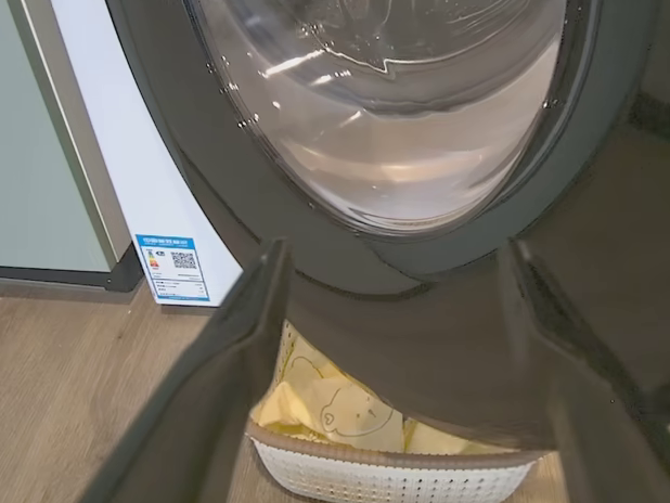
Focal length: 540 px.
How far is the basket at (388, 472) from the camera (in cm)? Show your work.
True size ≈ 22.2 cm
Opposite edges: (261, 459), (517, 487)
Size in the image = √((517 - 261)² + (487 - 459)²) = 258 px
Distance from the camera = focal length · true size / size in the image = 540 · 22.2 / 258 = 46.5 cm
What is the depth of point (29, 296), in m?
0.74
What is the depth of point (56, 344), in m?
0.68
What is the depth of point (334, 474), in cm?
43.6
